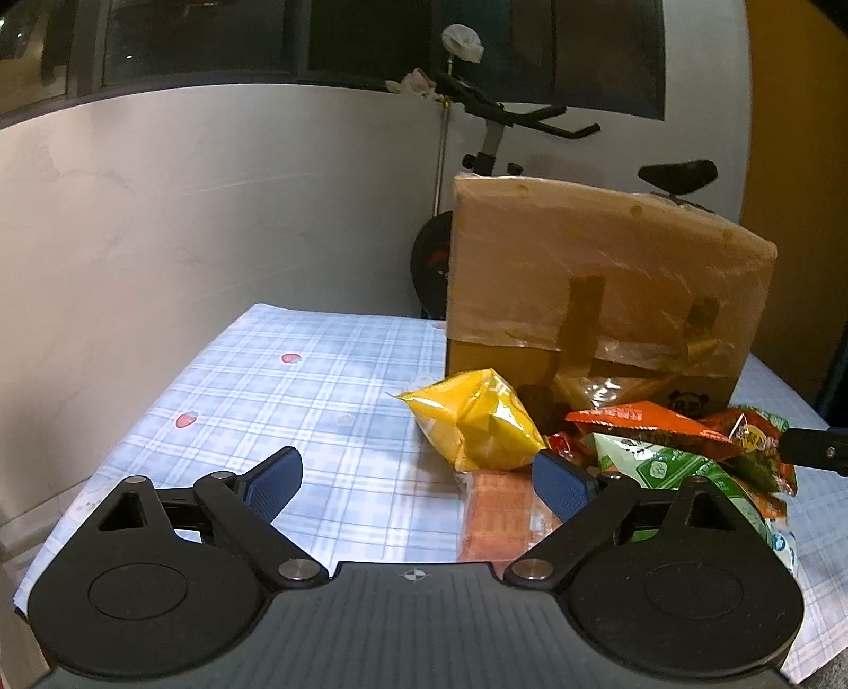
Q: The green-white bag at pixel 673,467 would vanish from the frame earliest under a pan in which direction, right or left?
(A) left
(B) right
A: (A)
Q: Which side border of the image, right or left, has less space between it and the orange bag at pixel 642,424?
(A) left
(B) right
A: (B)
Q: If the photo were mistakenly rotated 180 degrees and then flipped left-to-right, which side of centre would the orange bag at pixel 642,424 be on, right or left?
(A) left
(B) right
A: (B)
